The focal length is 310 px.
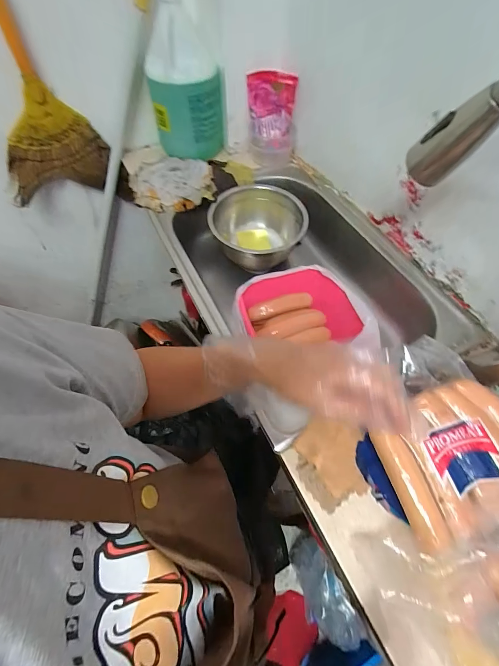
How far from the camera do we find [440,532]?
0.995 ft

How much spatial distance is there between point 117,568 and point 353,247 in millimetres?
709

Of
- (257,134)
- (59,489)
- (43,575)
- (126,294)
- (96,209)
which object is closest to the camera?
(43,575)

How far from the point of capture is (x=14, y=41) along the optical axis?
0.548m

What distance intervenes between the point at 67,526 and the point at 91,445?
5.0 centimetres

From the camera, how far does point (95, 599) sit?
170 mm

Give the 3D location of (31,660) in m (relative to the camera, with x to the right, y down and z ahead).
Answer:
(-0.094, 0.142, 0.129)

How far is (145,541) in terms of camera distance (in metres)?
0.206

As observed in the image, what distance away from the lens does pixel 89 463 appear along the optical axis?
198 millimetres

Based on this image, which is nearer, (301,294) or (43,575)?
(43,575)

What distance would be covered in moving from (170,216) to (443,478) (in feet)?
2.130

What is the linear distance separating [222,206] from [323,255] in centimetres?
26.9

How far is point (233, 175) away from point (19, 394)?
707 mm

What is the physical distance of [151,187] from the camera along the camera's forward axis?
66.4cm

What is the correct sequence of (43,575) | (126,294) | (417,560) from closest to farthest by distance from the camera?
(43,575)
(417,560)
(126,294)

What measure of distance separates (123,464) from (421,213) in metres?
0.558

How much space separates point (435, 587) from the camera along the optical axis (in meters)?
0.302

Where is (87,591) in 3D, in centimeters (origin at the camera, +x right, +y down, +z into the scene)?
(-9.0, 14.4, 16.7)

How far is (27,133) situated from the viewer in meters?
0.644

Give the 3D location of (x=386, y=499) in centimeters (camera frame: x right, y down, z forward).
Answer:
(16.8, 20.4, 36.2)

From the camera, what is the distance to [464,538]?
0.294 meters

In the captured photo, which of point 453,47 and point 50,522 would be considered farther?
point 453,47

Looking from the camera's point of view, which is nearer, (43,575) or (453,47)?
(43,575)
